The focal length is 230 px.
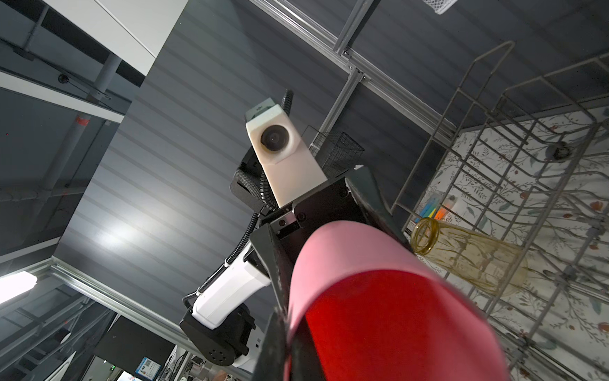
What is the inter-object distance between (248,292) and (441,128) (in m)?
0.782

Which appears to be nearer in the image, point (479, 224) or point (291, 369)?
point (291, 369)

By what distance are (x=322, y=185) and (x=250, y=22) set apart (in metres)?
0.742

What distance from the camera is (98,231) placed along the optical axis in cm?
70.5

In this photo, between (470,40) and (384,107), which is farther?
(384,107)

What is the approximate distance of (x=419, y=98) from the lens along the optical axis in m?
0.792

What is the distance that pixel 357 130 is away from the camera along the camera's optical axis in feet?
2.652

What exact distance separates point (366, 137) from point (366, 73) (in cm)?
18.9

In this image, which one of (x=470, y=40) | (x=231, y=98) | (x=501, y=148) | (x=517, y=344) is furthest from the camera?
(x=231, y=98)

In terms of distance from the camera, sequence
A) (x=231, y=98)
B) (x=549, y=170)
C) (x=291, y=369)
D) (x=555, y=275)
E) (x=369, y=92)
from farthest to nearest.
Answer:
(x=369, y=92)
(x=231, y=98)
(x=549, y=170)
(x=555, y=275)
(x=291, y=369)

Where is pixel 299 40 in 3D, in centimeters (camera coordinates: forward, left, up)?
(75.6, 2.1, 45.2)

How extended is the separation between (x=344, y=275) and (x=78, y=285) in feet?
3.213

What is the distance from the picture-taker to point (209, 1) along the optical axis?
704mm

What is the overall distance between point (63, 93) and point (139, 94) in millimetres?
1513

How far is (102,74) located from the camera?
1.978 meters

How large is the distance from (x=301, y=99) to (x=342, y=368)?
74.9 cm

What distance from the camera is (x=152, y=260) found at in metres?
0.740

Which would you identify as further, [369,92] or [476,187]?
[369,92]

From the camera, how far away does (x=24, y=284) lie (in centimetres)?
56.0

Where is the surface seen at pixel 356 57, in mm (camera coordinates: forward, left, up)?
(758, -162, 397)

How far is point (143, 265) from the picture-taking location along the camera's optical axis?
73.6 centimetres

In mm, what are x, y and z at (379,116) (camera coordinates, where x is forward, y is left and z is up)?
(817, -253, 237)

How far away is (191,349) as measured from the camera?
0.758 metres
